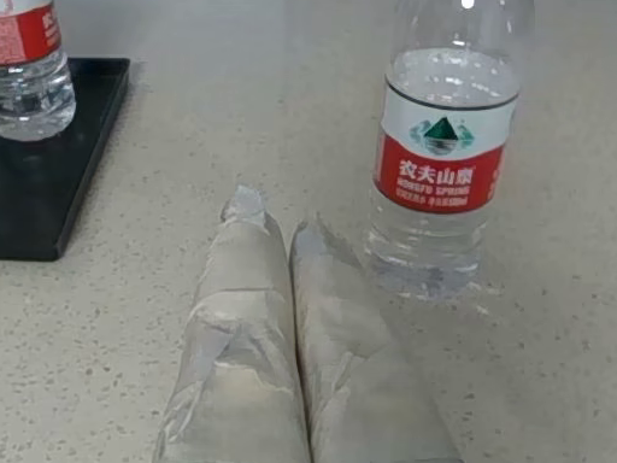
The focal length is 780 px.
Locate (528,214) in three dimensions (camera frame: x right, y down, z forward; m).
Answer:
(0.127, -0.009, 0.472)

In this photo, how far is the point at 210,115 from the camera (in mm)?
553

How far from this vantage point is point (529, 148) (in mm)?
533

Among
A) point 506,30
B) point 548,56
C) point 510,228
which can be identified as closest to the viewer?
point 506,30

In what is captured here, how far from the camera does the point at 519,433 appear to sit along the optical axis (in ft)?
1.106

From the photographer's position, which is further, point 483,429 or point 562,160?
point 562,160

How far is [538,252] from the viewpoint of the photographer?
441 mm

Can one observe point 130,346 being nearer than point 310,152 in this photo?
Yes

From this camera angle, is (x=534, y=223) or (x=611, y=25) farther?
(x=611, y=25)

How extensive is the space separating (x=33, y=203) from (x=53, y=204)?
0.014m

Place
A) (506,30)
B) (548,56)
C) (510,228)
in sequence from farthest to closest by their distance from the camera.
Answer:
(548,56) > (510,228) > (506,30)

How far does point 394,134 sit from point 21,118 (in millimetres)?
270

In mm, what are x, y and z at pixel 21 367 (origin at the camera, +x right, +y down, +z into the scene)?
(-136, 64, 348)

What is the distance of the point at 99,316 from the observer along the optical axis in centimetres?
37.9

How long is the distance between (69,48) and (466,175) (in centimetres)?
40.9

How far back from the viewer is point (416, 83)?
34.6cm

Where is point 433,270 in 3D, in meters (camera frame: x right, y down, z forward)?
(0.061, 0.021, 0.399)

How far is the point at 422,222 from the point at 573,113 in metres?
0.244

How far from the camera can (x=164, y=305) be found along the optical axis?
1.275ft

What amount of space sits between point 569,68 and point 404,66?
33.2cm

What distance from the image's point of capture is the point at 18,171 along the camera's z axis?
1.579 feet

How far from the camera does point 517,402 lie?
35.1 cm

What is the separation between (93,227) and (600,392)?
0.917 ft
